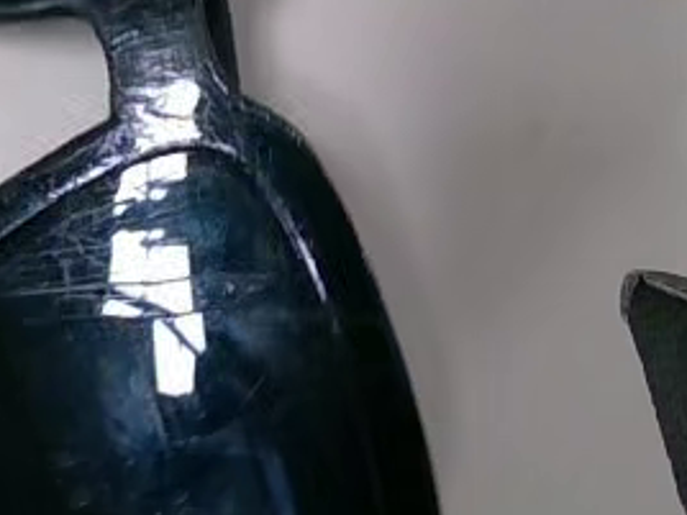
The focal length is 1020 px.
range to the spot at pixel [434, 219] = 133 millimeters
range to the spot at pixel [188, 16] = 110 millimeters
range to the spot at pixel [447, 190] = 134 millimeters
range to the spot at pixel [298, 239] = 111 millimeters
